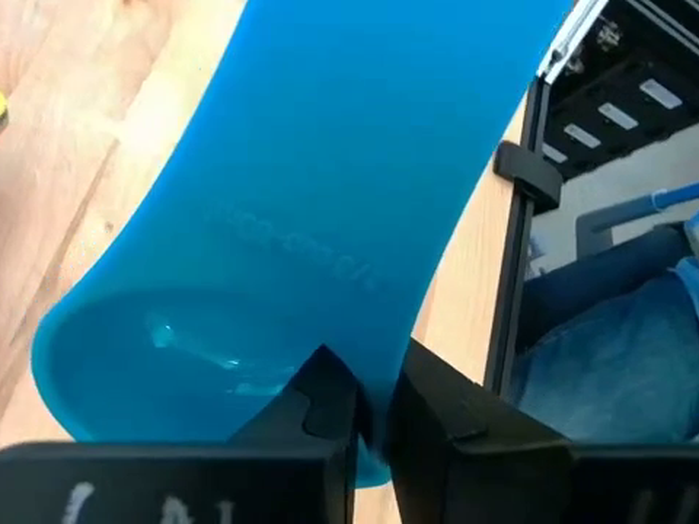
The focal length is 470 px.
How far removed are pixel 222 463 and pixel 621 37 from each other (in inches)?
20.77

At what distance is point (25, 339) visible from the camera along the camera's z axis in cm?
18.2

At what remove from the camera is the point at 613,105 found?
19.53 inches

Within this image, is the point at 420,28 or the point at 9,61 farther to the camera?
the point at 9,61

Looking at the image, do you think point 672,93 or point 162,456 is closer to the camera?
point 162,456

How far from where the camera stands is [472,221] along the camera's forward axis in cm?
30.5

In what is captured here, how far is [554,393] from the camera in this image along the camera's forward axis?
0.596 metres

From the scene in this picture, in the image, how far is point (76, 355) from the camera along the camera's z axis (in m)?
0.100

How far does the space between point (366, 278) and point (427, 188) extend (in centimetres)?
1.9

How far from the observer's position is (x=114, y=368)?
106 millimetres

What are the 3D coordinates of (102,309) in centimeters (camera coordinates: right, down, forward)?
(-5.3, 1.0, 9.7)

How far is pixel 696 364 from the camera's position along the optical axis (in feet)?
1.978

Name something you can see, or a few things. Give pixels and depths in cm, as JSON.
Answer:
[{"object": "light blue measuring cup", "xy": [289, 249], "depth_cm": 8.8}]

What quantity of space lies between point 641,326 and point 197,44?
0.629 m

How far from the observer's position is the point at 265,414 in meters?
0.063

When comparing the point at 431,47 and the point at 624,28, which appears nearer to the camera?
the point at 431,47

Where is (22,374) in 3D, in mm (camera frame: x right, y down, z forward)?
(-131, 45, 179)

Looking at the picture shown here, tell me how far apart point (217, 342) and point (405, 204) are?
5.6cm
